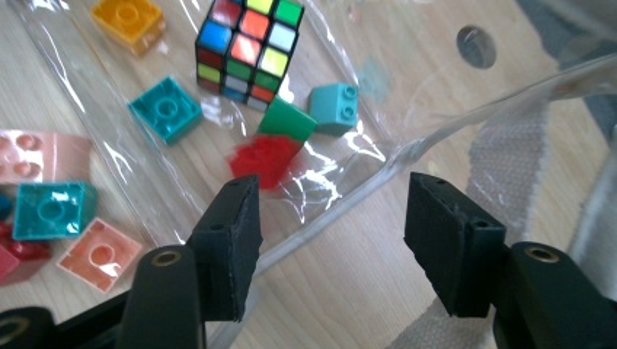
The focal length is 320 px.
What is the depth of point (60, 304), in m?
0.190
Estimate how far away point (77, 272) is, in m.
0.175
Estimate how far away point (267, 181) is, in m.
0.224
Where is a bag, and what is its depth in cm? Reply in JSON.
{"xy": [406, 153], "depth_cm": 26.9}
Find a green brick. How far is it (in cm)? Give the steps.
Pixel: (287, 121)
Edge pixels: (264, 113), (309, 135)
Size in pixels = sqrt((309 - 264)^2 + (135 - 113)^2) = 50 px
True size ≈ 3.4 cm
Depth = focal length * true size / size in pixels = 320 * 3.4 / 50 = 21.8 cm
